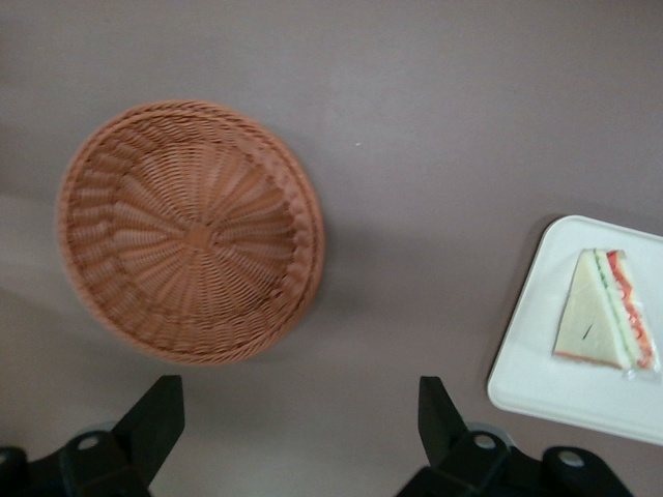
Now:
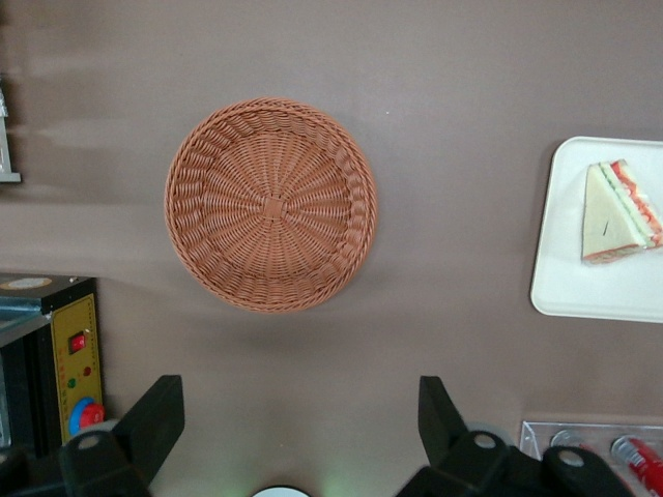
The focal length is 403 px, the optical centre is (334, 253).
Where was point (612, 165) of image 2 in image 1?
[609, 254]
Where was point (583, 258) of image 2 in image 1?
[555, 353]
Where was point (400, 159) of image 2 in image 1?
[363, 203]
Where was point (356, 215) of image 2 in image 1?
[298, 263]
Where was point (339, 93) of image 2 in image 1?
[302, 110]
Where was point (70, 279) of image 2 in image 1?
out of view
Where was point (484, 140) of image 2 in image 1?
[467, 198]
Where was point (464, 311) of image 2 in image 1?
[409, 388]
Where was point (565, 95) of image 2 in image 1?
[571, 163]
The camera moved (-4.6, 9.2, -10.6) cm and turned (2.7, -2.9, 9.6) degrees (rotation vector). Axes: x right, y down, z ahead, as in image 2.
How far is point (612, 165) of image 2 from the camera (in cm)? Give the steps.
Same point in image 1: (609, 254)
Lens distortion: small
Without the rotation = (609, 254) rotated by (-2.7, 2.9, -9.6) degrees = (637, 224)
Shift in y = 224 - 165 = 59 px
Pixels from centre = 224 - 253 = -29 px
Depth = (focal length · move down - pixels from centre · move ahead) / shift = (403 · 9.2 - (-29) · (-10.6)) / 59 = (3707.6 - 307.4) / 59 = 3400.2 / 59 = 57.6 cm
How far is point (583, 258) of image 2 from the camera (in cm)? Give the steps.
Same point in image 1: (555, 353)
Lens distortion: small
Without the rotation = (555, 353) rotated by (-2.7, 2.9, -9.6) degrees = (601, 335)
Shift in y = 335 - 258 = 77 px
Pixels from centre = 335 - 253 = 82 px
Depth = (focal length · move down - pixels from centre · move ahead) / shift = (403 · 9.2 - 82 · (-10.6)) / 77 = (3707.6 - (-869.2)) / 77 = 4576.8 / 77 = 59.4 cm
